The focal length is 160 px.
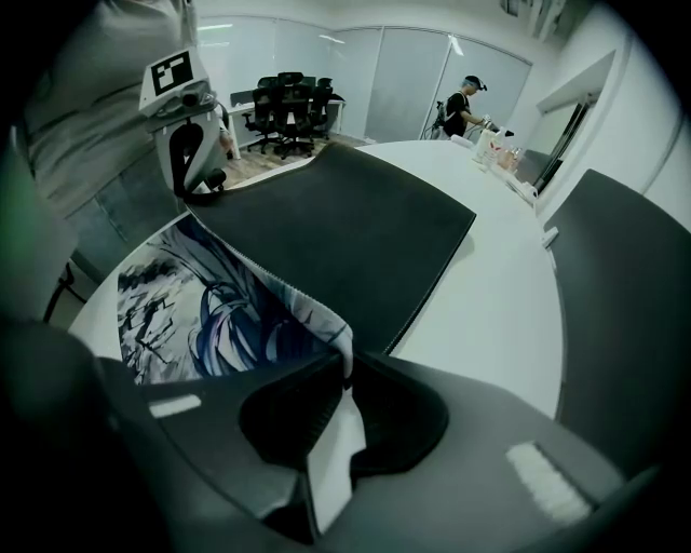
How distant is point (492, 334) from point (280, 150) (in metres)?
3.09

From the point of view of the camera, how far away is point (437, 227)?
210 mm

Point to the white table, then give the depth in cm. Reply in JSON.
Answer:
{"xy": [486, 302], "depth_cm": 16.0}

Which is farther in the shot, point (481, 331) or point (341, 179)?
point (341, 179)

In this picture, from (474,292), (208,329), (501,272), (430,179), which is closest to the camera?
(208,329)

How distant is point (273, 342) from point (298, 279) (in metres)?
0.06

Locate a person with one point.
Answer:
[460, 109]

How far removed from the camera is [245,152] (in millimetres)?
2095

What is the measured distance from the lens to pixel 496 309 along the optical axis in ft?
0.51

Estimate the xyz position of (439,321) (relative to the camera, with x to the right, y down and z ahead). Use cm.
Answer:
(8.6, 4.7, 14.3)

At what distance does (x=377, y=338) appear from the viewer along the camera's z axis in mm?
138

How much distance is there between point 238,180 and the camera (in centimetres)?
156.5

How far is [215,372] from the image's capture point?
0.11m

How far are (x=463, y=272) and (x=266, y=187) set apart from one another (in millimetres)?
309

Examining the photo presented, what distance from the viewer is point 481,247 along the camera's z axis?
0.707 ft

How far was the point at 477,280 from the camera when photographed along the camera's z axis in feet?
0.58

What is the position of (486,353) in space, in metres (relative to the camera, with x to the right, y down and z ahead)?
(0.138, 0.083, 0.127)

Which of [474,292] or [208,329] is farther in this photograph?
[474,292]

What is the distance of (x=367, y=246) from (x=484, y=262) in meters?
0.18
